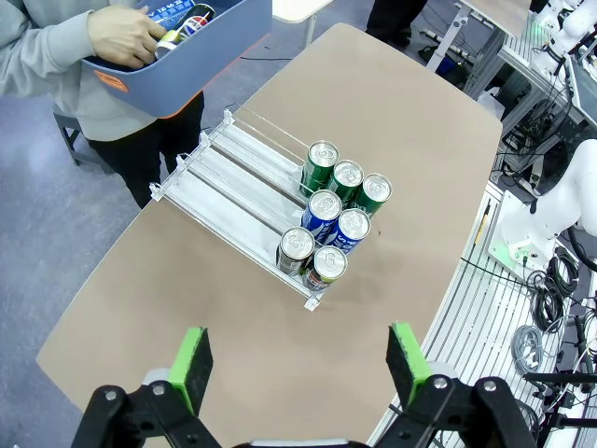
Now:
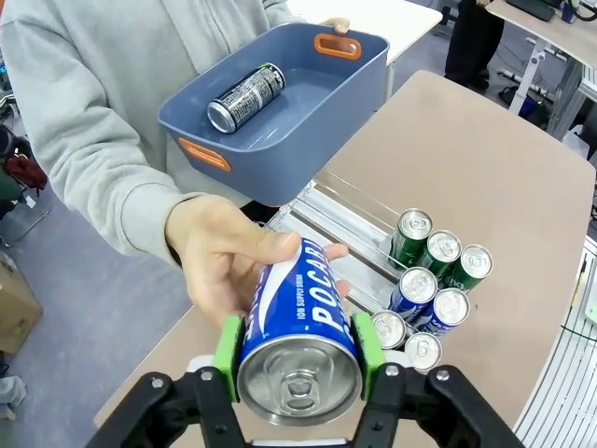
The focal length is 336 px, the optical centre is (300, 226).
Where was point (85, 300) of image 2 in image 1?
[11, 254]
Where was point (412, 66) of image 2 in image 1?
[335, 20]
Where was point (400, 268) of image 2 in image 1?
[310, 194]
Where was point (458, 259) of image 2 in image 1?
[360, 184]
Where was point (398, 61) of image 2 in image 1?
[321, 14]
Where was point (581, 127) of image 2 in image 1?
[498, 89]
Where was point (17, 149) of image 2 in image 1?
out of view
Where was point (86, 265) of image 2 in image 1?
[10, 218]
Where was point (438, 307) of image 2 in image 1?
[343, 224]
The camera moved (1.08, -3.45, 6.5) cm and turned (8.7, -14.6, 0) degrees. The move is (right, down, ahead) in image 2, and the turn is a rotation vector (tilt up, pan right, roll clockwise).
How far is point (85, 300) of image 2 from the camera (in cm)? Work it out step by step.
Match in image 1: (11, 254)
Lens distortion: too large to triangulate
Estimated depth ≈ 153.6 cm
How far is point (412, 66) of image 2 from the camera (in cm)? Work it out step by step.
Match in image 1: (335, 20)
Lens distortion: too large to triangulate
Estimated depth ≈ 226.4 cm
